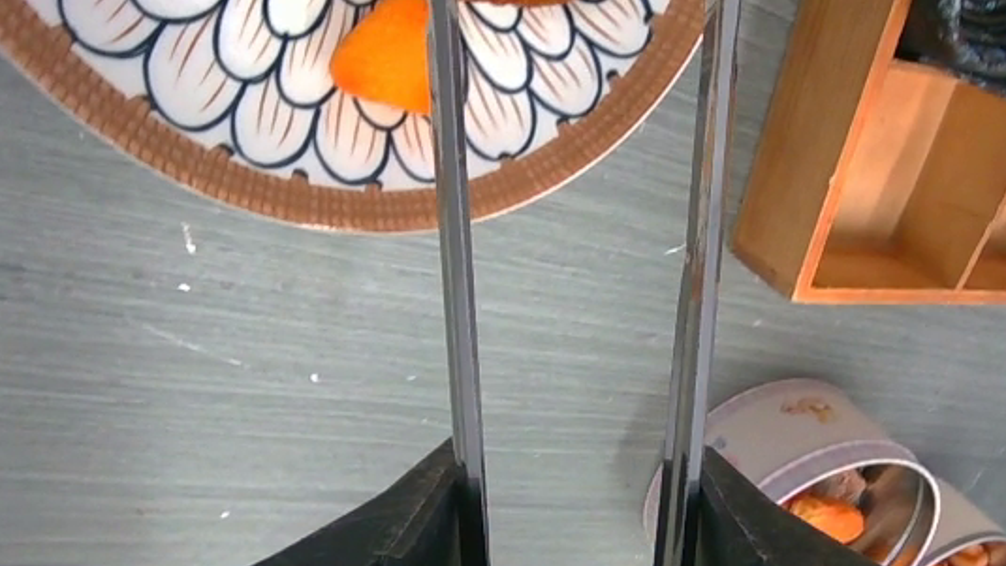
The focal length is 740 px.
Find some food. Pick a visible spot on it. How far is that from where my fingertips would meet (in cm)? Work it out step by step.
Where the fingertips would meet: pixel (577, 452), depth ~ 14.9 cm
Food: pixel (380, 62), depth ~ 20.7 cm
Forward = object depth - fingertip depth = 20.7 - 14.9 = 5.8 cm
Right of the fingertips ~ -5.6 cm
Down from the fingertips ~ -10.3 cm
Straight-line distance = sqrt(forward**2 + right**2 + down**2) = sqrt(5.8**2 + (-5.6)**2 + (-10.3)**2) = 13.1 cm
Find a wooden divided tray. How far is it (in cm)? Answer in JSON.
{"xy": [907, 185], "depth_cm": 33.0}
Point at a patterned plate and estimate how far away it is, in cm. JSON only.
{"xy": [183, 31], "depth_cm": 19.6}
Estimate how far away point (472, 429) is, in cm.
13.0
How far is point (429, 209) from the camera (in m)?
0.225
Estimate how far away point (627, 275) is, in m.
0.307
